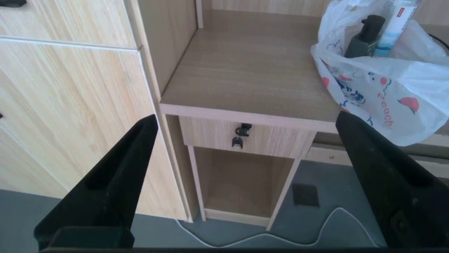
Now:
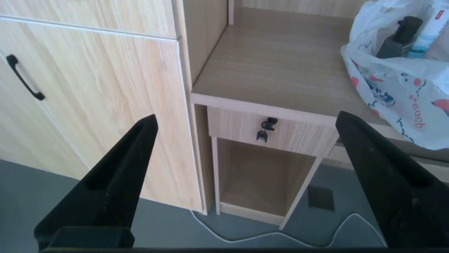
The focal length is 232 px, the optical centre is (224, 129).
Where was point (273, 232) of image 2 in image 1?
[261, 234]
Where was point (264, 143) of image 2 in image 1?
[240, 149]
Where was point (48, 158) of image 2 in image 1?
[17, 178]
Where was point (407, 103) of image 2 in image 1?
[377, 101]
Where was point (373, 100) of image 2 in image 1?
[344, 100]
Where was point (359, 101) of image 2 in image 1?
[331, 101]
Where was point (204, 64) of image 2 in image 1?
[173, 71]
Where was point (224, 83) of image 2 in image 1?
[194, 90]
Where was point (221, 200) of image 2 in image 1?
[205, 207]
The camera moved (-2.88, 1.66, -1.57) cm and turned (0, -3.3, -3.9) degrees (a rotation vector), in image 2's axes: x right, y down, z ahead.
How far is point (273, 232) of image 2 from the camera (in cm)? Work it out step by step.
Match in image 1: (261, 234)
Lens distortion: small
Corrected for the turn = (261, 234) rotated by (0, 3.3, 3.9) degrees = (267, 238)
Parallax in x = 267 - 273 = -6 px, too small to triangulate
Depth ≈ 96.6 cm
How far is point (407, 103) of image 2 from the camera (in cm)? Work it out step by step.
Match in image 1: (377, 101)
Lens distortion: small
Corrected for the turn = (377, 101) rotated by (0, 3.3, 3.9) degrees = (399, 111)
Parallax in x = 399 - 407 = -8 px, too small to triangulate
Depth ≈ 39.4 cm
